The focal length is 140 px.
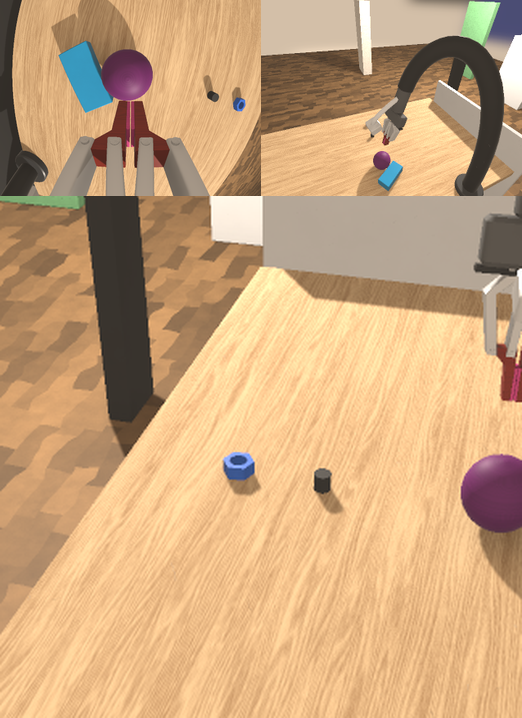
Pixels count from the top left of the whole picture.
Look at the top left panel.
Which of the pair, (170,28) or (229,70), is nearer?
(170,28)

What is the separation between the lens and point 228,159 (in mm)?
292

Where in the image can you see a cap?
(213, 96)

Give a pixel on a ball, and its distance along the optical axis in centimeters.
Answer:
[126, 74], 15.0 centimeters

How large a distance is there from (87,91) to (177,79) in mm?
140

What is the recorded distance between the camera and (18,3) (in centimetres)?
26.2

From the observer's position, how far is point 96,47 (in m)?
0.201

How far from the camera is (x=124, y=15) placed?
0.188 m

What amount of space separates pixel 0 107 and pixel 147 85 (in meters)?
0.428

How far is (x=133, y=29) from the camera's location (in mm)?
195

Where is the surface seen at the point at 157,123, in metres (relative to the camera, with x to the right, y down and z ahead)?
(0.048, 0.045, 0.244)

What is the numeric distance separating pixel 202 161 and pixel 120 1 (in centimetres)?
36.4

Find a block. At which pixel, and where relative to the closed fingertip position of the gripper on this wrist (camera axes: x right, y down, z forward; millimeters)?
(85,76), offset (-61, -38, 79)

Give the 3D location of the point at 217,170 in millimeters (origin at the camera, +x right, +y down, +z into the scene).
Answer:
(235, 196, 301)

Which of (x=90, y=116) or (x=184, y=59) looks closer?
(x=184, y=59)

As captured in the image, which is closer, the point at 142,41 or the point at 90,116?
the point at 142,41

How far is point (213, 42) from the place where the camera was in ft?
0.669

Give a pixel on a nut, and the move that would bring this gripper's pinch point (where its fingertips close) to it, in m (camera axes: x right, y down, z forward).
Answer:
(237, 103), offset (0.213, 0.001, 0.124)

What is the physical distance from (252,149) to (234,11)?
2226 millimetres

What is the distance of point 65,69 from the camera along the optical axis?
0.180 metres

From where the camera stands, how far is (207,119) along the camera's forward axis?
0.814 feet
